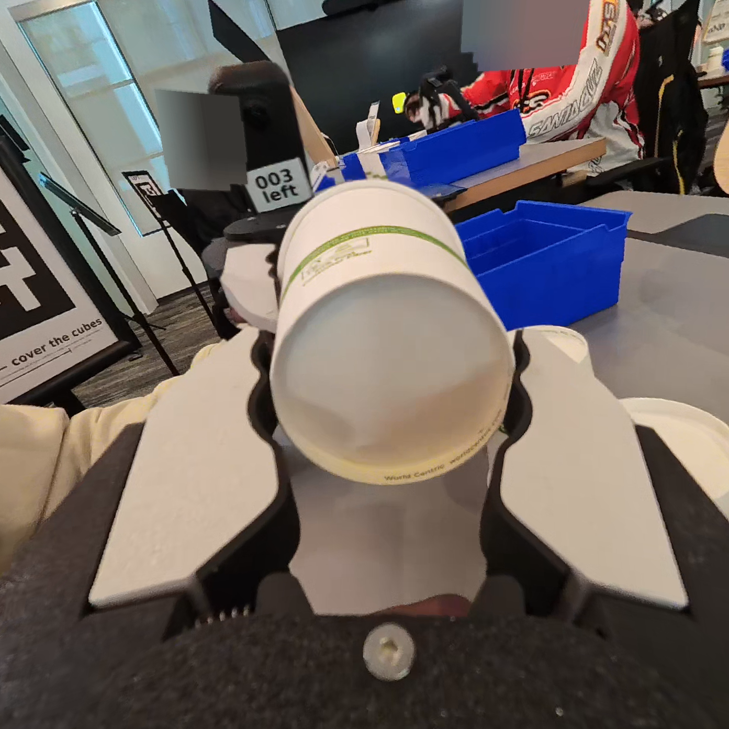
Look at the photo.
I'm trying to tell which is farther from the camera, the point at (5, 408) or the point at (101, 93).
The point at (101, 93)
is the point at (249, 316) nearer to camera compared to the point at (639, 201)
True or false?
True
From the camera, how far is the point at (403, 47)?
351 centimetres
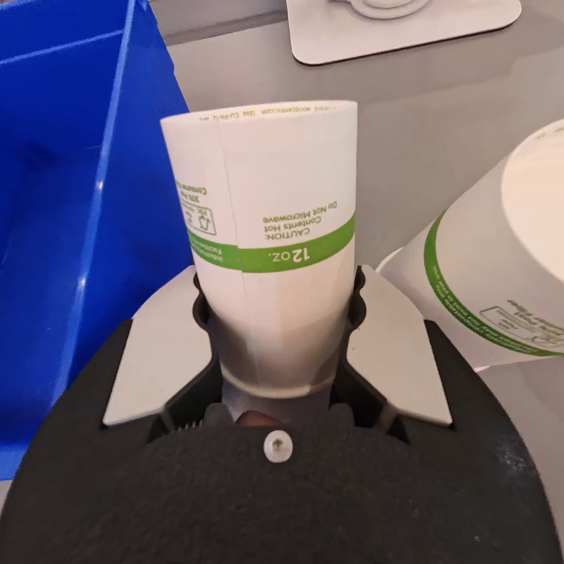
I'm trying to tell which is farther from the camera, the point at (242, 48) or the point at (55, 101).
The point at (242, 48)
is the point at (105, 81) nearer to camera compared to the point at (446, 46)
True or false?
True
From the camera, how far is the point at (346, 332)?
12 centimetres
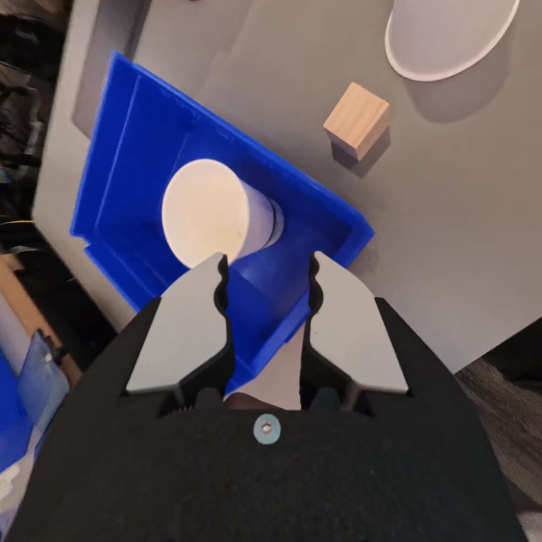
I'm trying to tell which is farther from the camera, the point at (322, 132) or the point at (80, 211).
The point at (80, 211)
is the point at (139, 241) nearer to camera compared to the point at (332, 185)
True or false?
False
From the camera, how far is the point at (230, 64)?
28 centimetres
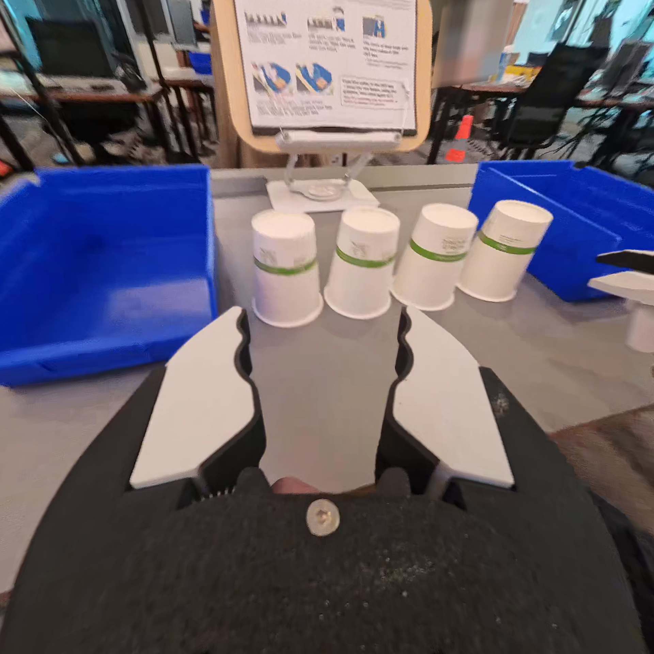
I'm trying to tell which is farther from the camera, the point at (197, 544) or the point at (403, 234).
The point at (403, 234)
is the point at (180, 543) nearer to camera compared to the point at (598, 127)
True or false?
True
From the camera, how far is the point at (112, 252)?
41 centimetres
